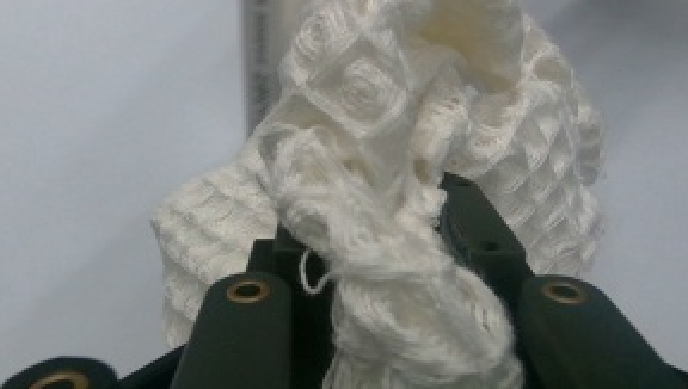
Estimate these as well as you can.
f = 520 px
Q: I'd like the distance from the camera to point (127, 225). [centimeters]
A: 23.6 cm
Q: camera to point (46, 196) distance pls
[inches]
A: 9.6 in
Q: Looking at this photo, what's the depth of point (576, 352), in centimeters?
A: 6.4 cm
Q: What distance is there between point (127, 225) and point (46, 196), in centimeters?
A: 4.4 cm
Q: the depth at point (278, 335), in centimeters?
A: 6.7 cm
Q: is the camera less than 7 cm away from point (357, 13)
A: no
